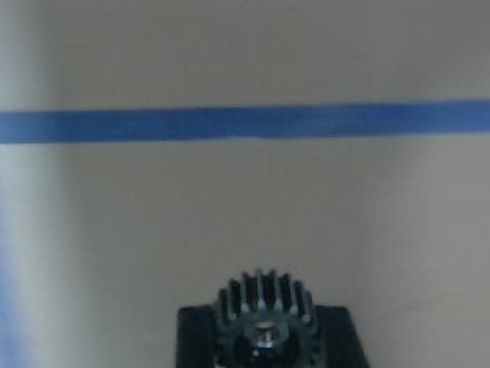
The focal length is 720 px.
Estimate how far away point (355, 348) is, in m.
0.131
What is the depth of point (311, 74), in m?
0.198
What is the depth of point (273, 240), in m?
0.218
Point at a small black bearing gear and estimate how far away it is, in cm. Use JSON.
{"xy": [267, 315], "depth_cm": 14.3}
